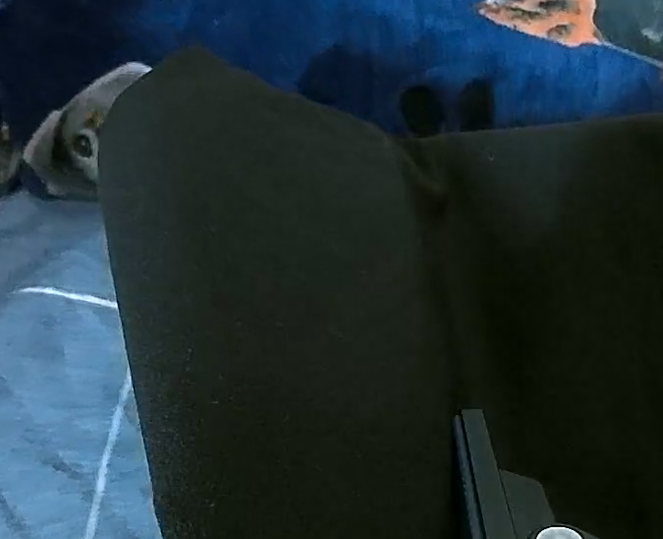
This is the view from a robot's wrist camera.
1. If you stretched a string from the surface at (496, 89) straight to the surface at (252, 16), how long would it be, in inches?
Measured point to point, the surface at (496, 89) and the surface at (252, 16) are 4.7 in apart.
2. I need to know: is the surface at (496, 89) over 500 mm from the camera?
No
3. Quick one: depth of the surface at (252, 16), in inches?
In this image, the depth of the surface at (252, 16) is roughly 10.6 in.
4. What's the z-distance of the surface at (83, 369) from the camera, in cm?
From the lens, the surface at (83, 369) is about 24.9 cm away.
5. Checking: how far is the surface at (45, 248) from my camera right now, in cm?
The surface at (45, 248) sits 30.3 cm from the camera.
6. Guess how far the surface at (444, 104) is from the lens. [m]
The distance from the camera to the surface at (444, 104) is 0.261 m.
